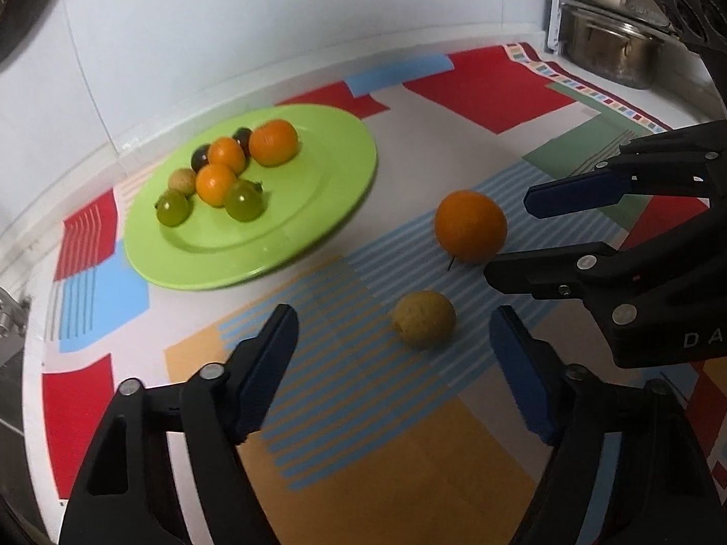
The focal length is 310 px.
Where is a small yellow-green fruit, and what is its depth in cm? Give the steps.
Location: (424, 317)
Edge pixels: (393, 325), (455, 313)
Size in pixels = √((455 - 393)² + (325 - 313)²) = 63 px
Physical size ≈ 2.8 cm
Distance = focal length × physical size / size in pixels = 310 × 2.8 / 63 = 13.8 cm
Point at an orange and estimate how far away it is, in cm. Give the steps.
Location: (469, 224)
Edge pixels: (436, 210), (503, 243)
Size in pixels = √((503 - 436)² + (243 - 210)²) = 75 px
Physical size ≈ 4.0 cm
Distance = focal length × physical size / size in pixels = 310 × 4.0 / 75 = 16.5 cm
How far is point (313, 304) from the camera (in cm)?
16.3
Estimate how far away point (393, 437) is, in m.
0.113
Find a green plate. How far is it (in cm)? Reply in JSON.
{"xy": [310, 192], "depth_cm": 21.9}
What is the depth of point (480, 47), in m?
0.420
